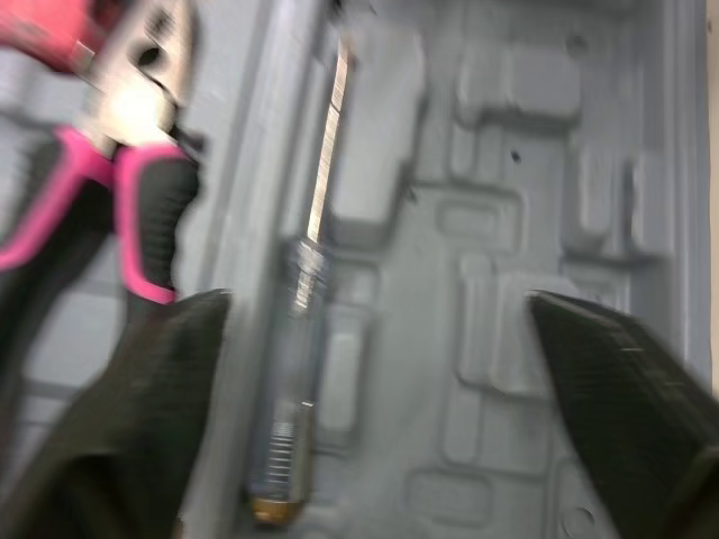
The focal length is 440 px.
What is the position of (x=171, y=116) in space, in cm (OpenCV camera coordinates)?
(-5.5, -4.4, 12.7)

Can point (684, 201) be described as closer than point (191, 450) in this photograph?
No

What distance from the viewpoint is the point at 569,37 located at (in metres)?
0.138

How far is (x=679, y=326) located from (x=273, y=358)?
10.5 centimetres

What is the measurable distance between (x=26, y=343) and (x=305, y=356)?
7.7 centimetres

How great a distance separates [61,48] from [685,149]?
0.601 feet

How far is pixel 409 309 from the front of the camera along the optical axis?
0.406 ft

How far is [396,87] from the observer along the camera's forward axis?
0.419ft

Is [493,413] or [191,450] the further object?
[493,413]

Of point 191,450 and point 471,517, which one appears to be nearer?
point 191,450

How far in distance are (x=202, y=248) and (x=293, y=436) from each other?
0.177 feet

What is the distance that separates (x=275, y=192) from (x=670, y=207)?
10.7 cm

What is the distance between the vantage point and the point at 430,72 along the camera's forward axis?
136mm

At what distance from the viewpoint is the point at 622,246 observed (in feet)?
0.397

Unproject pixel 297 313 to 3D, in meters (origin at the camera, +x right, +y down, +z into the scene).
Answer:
(-0.017, 0.012, 0.119)

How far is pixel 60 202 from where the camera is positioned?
0.119 meters

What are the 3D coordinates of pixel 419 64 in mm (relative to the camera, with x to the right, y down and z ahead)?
(17, -60, 130)

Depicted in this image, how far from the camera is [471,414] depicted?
11.8 cm

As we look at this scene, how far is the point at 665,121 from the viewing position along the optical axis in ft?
0.403

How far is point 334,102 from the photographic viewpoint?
0.417 feet

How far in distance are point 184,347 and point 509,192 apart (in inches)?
3.93
